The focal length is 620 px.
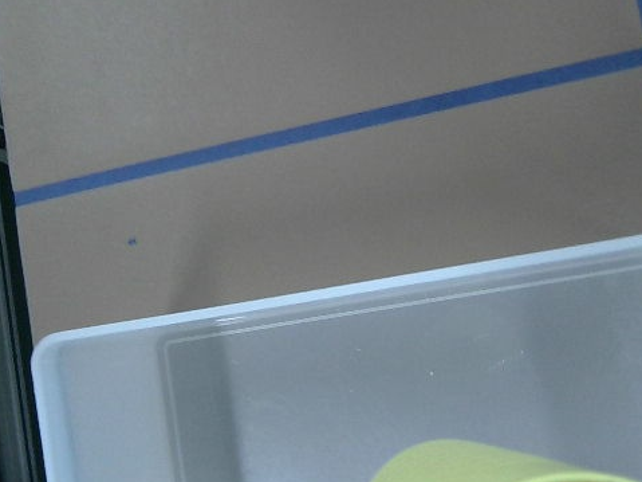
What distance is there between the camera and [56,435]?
29.0cm

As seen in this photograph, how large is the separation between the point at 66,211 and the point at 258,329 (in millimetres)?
147

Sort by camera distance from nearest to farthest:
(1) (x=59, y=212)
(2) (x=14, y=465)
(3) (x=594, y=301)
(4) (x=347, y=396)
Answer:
(3) (x=594, y=301) → (4) (x=347, y=396) → (1) (x=59, y=212) → (2) (x=14, y=465)

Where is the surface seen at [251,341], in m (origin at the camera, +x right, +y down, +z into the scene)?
(-0.041, 0.060, 0.368)

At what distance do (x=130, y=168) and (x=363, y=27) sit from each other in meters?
0.166

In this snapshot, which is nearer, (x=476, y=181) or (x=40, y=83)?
(x=476, y=181)

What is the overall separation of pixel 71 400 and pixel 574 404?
260 mm

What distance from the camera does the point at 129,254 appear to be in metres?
0.388

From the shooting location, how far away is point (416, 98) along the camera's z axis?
35.7cm

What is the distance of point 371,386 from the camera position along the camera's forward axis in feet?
1.159

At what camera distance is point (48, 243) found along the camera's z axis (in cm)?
39.8

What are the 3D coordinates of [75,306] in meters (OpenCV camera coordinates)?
(-0.155, 0.042, 0.393)

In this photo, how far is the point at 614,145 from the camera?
335 mm

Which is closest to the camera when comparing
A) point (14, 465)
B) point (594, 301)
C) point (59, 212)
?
point (594, 301)

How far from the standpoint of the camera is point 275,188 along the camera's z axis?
37.1 centimetres

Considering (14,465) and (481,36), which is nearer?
(481,36)

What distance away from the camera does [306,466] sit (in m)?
0.358

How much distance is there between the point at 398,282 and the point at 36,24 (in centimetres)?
31.0

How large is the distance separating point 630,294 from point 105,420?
0.310 metres

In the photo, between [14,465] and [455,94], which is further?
[14,465]

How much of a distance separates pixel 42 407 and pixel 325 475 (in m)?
0.159

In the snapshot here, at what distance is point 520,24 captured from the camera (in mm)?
347

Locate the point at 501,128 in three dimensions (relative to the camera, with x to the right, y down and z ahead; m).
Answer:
(0.100, -0.062, 0.347)
